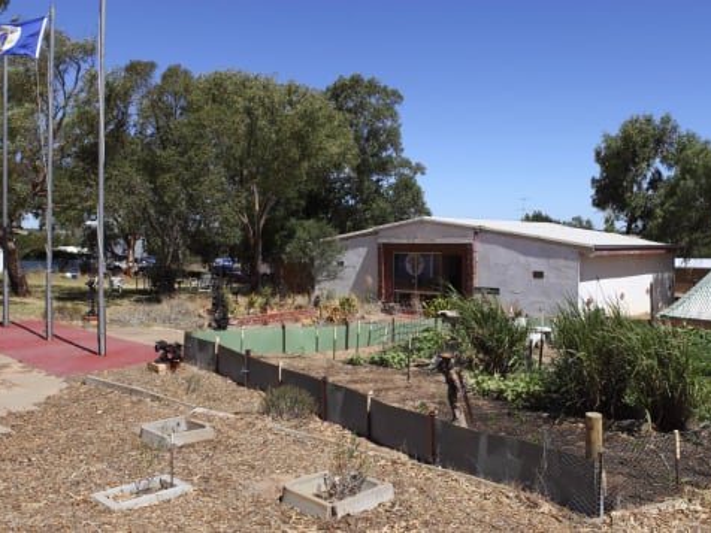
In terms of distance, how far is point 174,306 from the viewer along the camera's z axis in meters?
24.6

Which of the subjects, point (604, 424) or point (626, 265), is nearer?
point (604, 424)

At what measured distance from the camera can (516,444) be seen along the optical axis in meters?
6.50

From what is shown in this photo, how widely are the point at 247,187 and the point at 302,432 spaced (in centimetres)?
2270

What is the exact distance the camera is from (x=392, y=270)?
27573mm

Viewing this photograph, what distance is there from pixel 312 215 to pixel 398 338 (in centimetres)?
2270

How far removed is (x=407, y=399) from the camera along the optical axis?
35.1 feet

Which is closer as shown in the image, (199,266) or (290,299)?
(290,299)

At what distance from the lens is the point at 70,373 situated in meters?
13.9

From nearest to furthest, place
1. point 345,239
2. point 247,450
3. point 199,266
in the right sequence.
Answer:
point 247,450 < point 345,239 < point 199,266

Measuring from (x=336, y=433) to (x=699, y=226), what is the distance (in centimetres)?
2395

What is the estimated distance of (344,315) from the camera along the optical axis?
71.8 ft

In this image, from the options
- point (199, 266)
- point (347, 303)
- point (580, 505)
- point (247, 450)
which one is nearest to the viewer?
point (580, 505)

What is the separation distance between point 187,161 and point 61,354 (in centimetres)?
1294

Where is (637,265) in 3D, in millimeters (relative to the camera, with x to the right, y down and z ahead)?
(10512, -55, 26115)

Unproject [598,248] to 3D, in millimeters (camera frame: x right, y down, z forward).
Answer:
(7726, -570, 22324)

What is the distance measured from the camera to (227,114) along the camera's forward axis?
28.9 m

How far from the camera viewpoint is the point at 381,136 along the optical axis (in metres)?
39.9

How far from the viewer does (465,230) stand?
24.9m

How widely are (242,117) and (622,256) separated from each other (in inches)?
620

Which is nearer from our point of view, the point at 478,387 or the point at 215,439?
the point at 215,439

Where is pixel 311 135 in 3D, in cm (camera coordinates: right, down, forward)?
(-179, -537, 2923)

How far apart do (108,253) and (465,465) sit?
185ft
